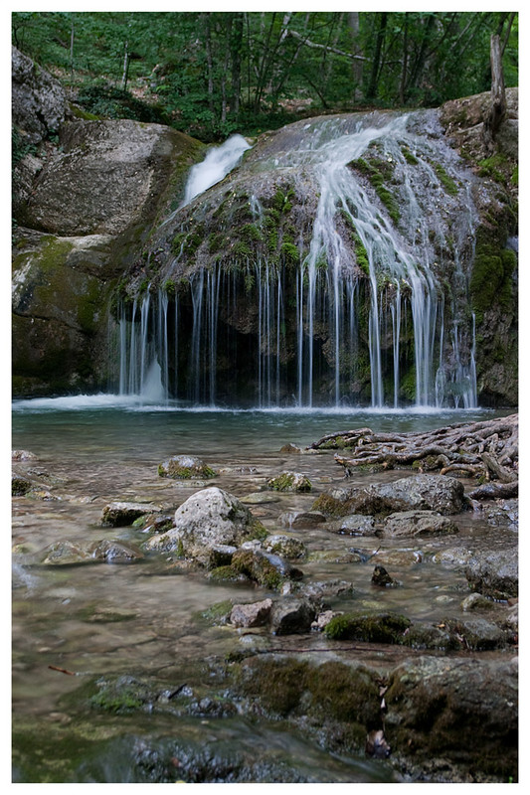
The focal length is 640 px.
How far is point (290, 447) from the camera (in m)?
6.848
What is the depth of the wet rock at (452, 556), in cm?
332.0
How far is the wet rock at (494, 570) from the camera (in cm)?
289.5
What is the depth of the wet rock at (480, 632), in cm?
235.0
